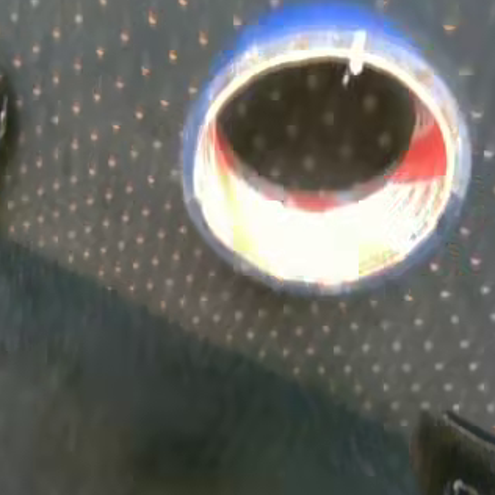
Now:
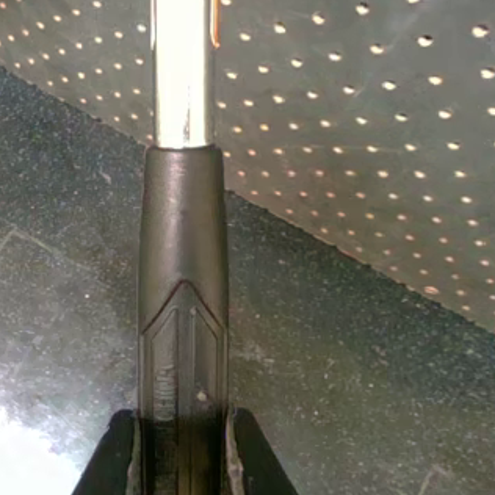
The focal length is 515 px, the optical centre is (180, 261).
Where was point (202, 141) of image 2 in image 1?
moved
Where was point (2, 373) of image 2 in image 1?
out of view
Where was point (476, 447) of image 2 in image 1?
out of view
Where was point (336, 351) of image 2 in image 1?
out of view
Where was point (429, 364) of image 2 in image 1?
out of view
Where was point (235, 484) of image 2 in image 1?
on the gripper
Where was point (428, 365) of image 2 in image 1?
out of view
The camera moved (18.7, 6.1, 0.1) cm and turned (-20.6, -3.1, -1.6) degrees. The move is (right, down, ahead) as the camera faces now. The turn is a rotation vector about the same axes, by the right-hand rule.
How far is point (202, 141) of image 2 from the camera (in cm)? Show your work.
In image 1: it moved, so can't triangulate
Estimated depth: about 8.2 cm
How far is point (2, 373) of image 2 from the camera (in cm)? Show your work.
In image 1: out of view, so can't triangulate
Estimated depth: about 30.9 cm
